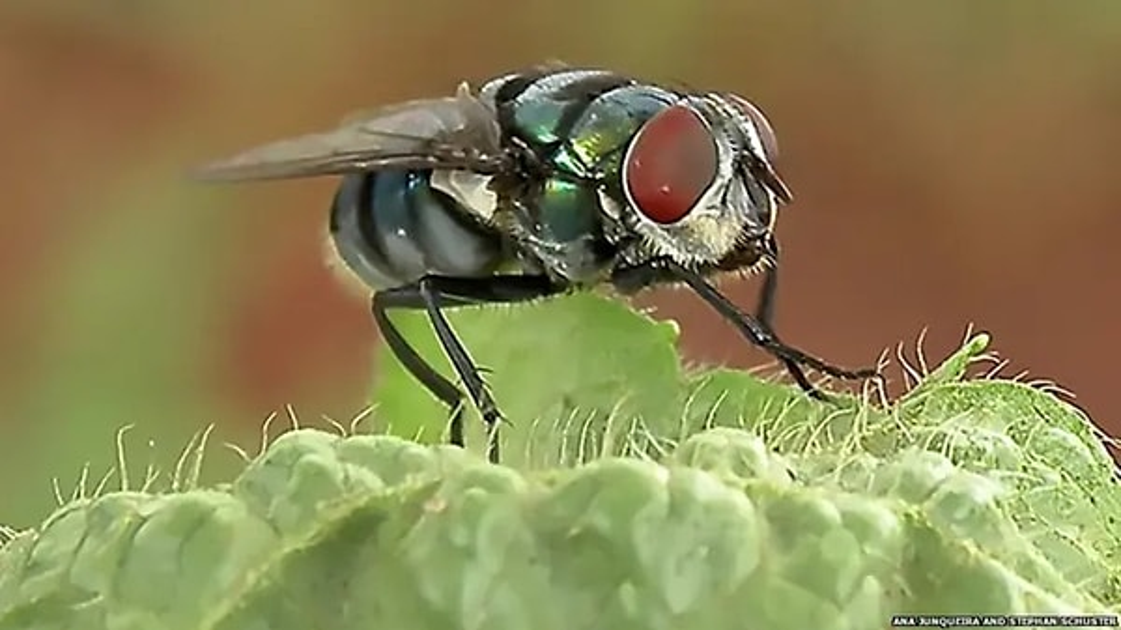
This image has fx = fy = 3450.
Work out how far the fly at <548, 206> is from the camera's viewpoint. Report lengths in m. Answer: I'd say 0.062m.
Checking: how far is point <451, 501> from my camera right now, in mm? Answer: Somewhere near 43mm.
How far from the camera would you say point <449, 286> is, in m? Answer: The depth is 0.060m.
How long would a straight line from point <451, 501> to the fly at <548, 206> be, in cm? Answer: Approximately 2.0cm.
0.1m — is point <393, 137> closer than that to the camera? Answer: Yes
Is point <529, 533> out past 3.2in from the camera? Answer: No
